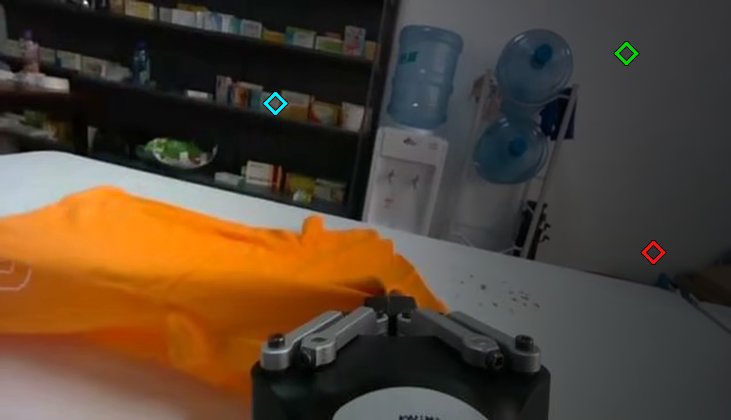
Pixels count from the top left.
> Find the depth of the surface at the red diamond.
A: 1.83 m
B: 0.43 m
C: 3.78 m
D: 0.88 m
A
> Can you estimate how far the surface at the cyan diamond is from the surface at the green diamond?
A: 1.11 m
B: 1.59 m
B
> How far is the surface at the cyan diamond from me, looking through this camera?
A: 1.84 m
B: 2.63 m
A
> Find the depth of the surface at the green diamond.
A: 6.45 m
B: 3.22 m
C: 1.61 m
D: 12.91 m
C
